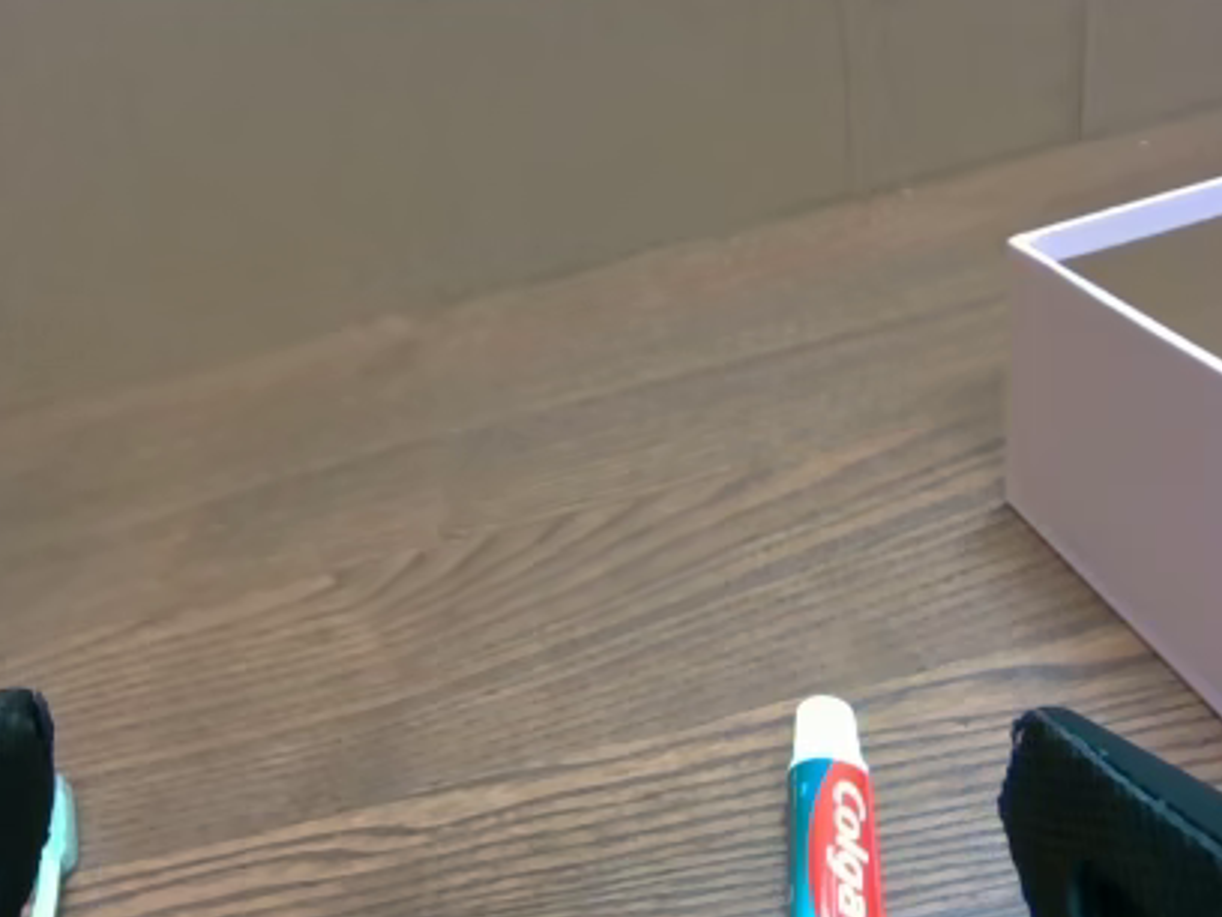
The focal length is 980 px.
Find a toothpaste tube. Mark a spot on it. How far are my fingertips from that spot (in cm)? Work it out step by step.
Where the fingertips would meet: at (526, 740), depth ≈ 9.5 cm
Toothpaste tube: at (828, 783), depth ≈ 24.6 cm
Forward = object depth - fingertip depth = 24.6 - 9.5 = 15.1 cm
Right of the fingertips ≈ 7.5 cm
Down from the fingertips ≈ 6.5 cm
Straight-line distance = √(forward² + right² + down²) = √(15.1² + 7.5² + 6.5²) = 18.1 cm
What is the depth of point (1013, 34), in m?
0.570
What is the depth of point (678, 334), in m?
0.513
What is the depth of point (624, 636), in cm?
33.7
